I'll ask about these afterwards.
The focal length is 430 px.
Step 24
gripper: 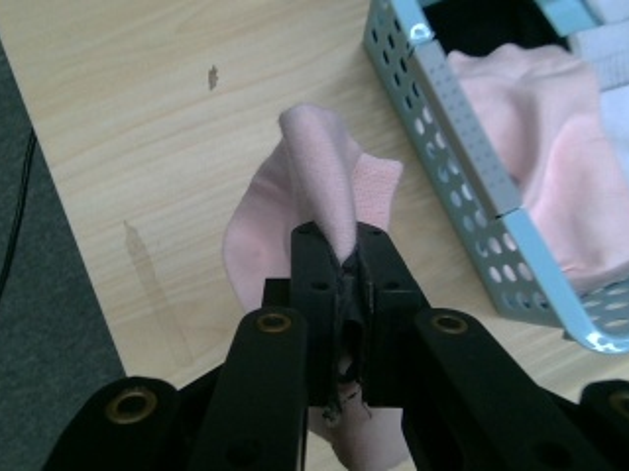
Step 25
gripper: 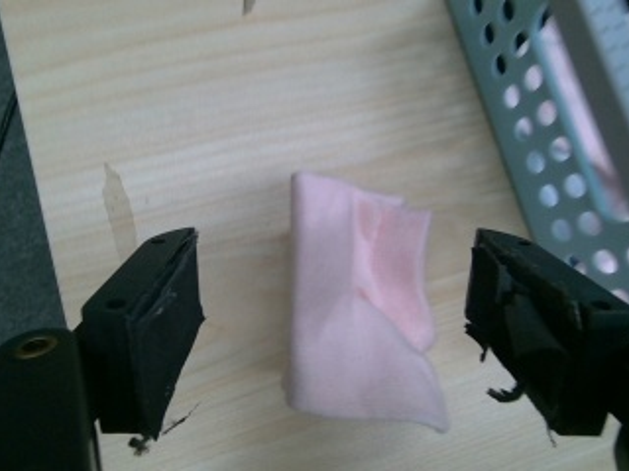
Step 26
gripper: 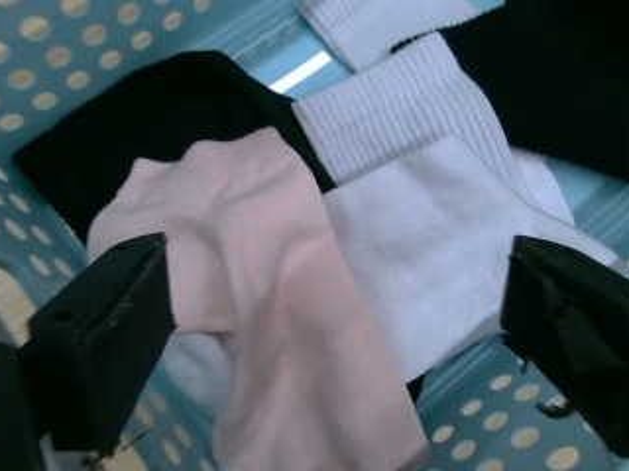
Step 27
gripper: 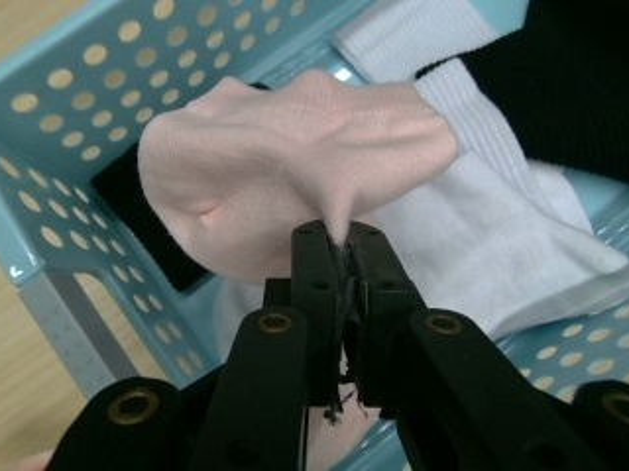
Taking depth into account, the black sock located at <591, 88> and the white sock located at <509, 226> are 79 mm apart.
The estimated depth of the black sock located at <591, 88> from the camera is 200 mm.
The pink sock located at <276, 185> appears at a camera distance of 127 mm.
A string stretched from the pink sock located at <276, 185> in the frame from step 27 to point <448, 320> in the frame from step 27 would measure 69 mm.
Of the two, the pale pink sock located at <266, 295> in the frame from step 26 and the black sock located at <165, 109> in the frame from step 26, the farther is the black sock.
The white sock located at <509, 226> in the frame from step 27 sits 184 mm from the camera.
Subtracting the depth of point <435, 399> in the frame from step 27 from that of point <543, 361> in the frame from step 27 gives 117 mm.
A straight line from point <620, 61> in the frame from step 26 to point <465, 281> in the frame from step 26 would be 134 mm long.
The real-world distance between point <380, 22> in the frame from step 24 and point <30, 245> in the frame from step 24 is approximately 883 mm.
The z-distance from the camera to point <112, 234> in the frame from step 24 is 242 mm.
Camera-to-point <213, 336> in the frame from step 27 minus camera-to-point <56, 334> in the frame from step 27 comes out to 77 mm.
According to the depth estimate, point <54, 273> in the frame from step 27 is 127 mm from the camera.
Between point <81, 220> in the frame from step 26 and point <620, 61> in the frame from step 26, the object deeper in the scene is point <620, 61> in the frame from step 26.
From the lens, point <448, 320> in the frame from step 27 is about 75 mm away.
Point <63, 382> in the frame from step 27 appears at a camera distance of 199 mm.
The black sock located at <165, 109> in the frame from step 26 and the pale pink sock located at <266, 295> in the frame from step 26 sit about 93 mm from each other.
